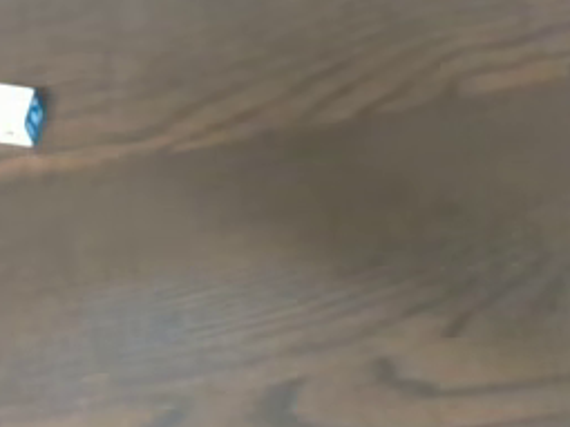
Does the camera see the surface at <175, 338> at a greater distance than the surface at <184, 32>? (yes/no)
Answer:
no
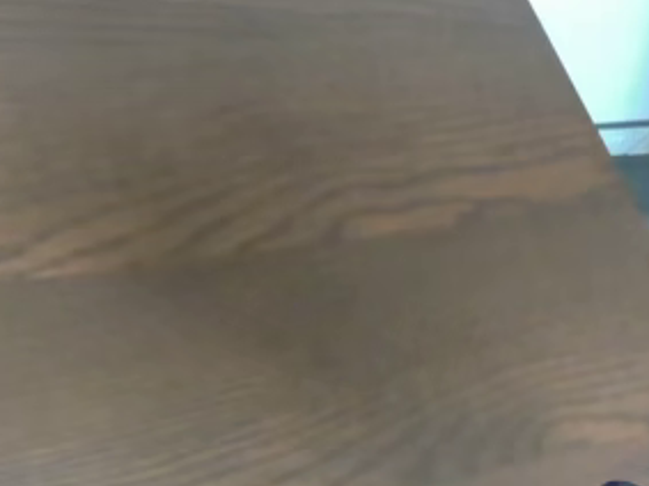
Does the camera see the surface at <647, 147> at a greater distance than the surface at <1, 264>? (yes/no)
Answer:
yes
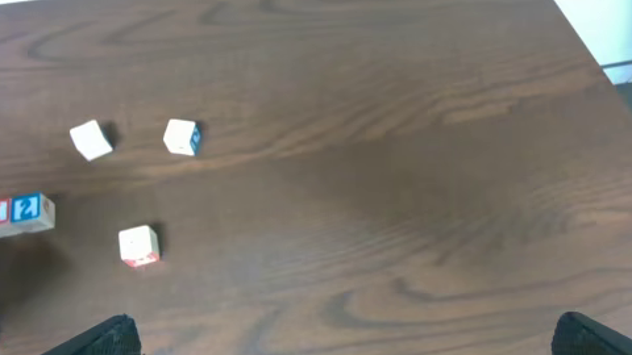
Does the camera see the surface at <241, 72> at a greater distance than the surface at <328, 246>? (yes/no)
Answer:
yes
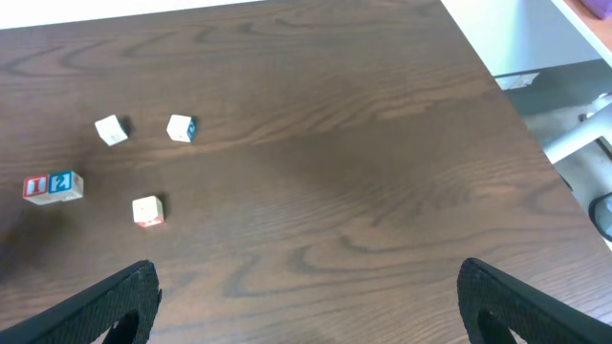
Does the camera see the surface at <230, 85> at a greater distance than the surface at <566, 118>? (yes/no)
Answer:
no
